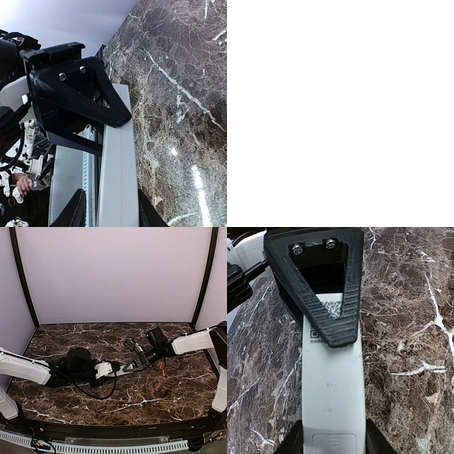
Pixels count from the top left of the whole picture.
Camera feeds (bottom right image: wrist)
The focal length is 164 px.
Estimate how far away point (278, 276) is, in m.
0.088
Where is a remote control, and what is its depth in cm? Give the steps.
Location: (332, 387)
Opposite edges: (301, 384), (363, 384)
Span in pixels = 363 - 301 = 62 px
Physical span ~ 3.4 cm
Depth = focal length * physical span / span in pixels = 164 * 3.4 / 62 = 9.0 cm
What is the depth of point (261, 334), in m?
0.368
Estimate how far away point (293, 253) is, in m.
0.089
